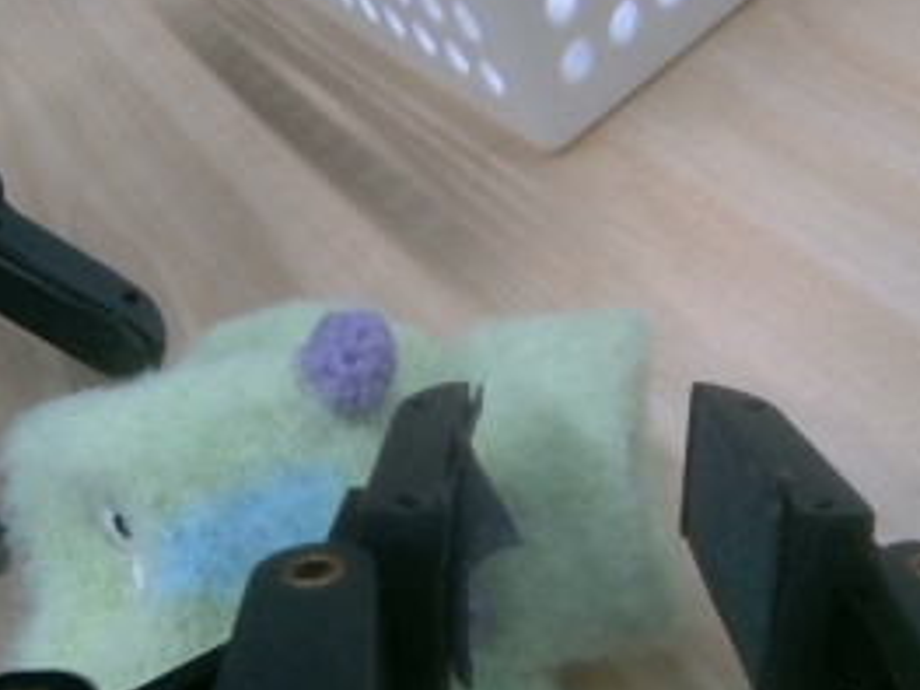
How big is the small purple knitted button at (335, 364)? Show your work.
Physical span ≈ 1.2 cm
Edge pixels: (299, 364), (393, 364)
Apparent span = 393 − 299 = 94 px
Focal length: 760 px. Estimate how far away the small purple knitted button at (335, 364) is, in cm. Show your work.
Depth = focal length × physical span / apparent span = 760 × 1.2 / 94 = 9.7 cm
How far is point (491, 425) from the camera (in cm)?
9.4
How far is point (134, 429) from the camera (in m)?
0.096
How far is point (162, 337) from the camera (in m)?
0.154
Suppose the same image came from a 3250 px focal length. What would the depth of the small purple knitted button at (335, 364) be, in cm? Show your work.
Depth = focal length × physical span / apparent span = 3250 × 1.2 / 94 = 41.5 cm
